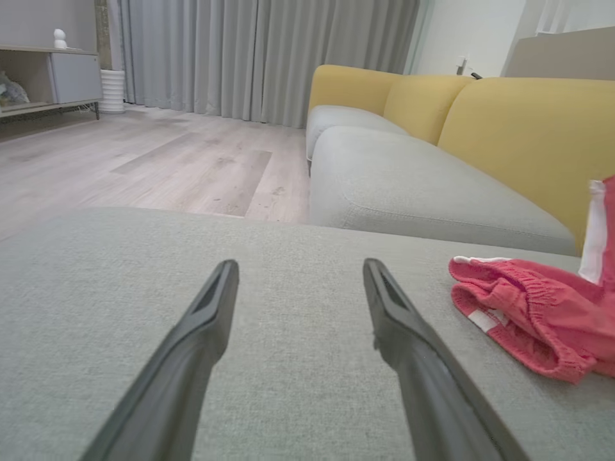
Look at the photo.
Distance of the spot at [155, 29] from camera < 5 ft? no
Camera distance of the spot at [264, 143]? A rough figure will do. Answer in a sentence. It's 8 ft away.
I need to know which is nearer the camera, the spot at [356, 191] or the spot at [118, 77]. Answer in a sentence. The spot at [356, 191] sits closer.
How far is the spot at [84, 31] from me, looking through this camera? A rough figure will do. Answer in a sentence. It's roughly 8 ft from the lens.
Check which of the spot at [341, 390] and the spot at [170, 310] is farther from the camera. Answer in a sentence. The spot at [170, 310] is more distant.
How much is the distance from the spot at [170, 310] to the spot at [155, 29]? A rough figure will do. Tell me briefly. Just about 13 ft.
